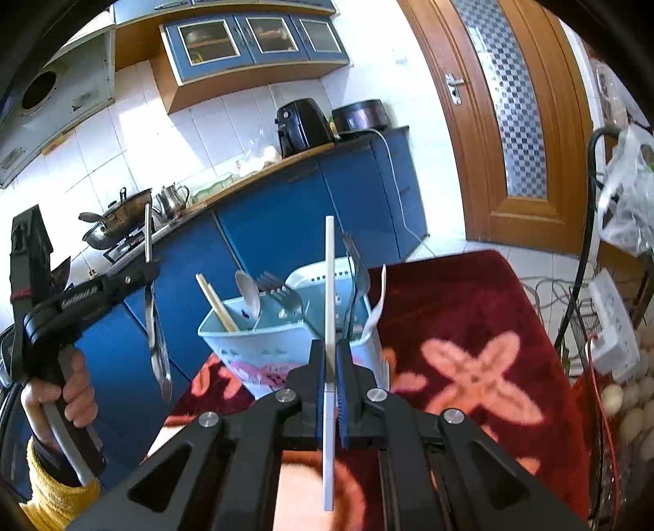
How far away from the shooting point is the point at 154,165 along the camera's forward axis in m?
0.872

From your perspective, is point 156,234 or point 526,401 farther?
point 156,234

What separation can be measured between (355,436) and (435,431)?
2.5 cm

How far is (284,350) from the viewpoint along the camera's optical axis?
23.3 centimetres

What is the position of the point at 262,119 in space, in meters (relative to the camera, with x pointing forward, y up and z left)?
(1.175, 0.943, 0.376)

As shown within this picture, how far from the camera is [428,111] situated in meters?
1.101

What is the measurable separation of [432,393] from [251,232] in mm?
721

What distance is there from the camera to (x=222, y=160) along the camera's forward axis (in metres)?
1.101

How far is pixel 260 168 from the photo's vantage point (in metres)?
0.999

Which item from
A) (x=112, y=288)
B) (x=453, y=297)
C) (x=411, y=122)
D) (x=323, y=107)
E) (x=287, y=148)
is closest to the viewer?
(x=112, y=288)

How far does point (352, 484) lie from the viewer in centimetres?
18.5

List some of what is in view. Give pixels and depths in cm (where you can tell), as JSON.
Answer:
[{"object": "wooden door", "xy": [511, 122], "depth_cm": 80.7}, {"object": "maroon rug", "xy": [470, 310], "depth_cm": 32.5}, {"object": "flat white plastic handle", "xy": [329, 286]}, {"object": "spoon", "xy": [248, 292], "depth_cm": 27.1}, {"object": "pale blue utensil caddy", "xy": [286, 347], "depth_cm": 23.0}]

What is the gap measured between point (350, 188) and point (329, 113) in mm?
873

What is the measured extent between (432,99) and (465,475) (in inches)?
61.63

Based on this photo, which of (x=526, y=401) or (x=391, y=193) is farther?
(x=391, y=193)

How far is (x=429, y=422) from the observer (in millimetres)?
67

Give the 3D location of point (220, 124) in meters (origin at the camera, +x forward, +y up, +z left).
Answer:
(1.036, 0.836, 0.563)

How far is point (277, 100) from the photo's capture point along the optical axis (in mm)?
1201
